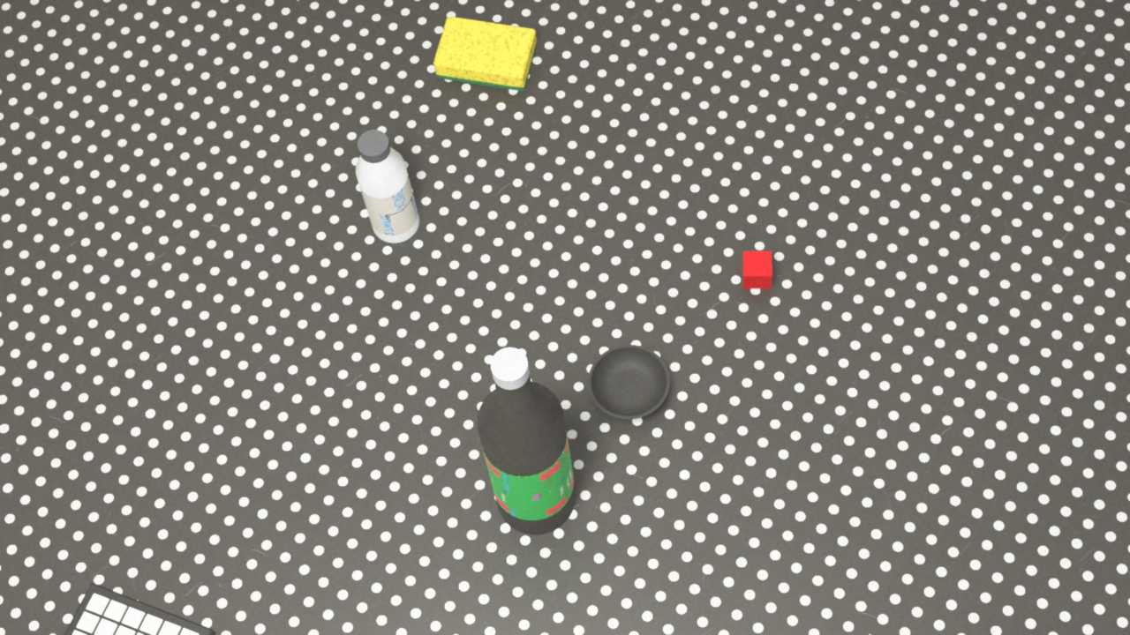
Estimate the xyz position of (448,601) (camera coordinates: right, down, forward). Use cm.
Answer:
(-10.9, 26.5, 172.8)

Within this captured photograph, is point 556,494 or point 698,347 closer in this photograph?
point 556,494

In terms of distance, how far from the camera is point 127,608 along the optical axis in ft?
5.67

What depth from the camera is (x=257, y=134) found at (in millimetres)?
1972

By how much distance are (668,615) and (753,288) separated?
34.9 cm

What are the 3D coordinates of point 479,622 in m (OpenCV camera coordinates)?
(-0.079, 0.283, 1.717)

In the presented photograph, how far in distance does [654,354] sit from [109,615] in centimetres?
57.2

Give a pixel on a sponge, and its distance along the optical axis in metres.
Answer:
[485, 53], 1.967 metres

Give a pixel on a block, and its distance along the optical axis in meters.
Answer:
(757, 270), 1.832 meters

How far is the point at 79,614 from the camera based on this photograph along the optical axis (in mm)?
1728

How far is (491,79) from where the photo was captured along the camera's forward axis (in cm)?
196.8

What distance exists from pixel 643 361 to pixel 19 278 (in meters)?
0.65

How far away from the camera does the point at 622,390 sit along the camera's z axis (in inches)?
71.21

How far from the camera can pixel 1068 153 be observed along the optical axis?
6.241 ft

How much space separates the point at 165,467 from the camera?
1805 mm

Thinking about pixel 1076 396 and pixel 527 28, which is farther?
pixel 527 28

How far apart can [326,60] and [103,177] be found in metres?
0.27

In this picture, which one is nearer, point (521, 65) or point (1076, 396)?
point (1076, 396)

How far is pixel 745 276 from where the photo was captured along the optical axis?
6.006 feet
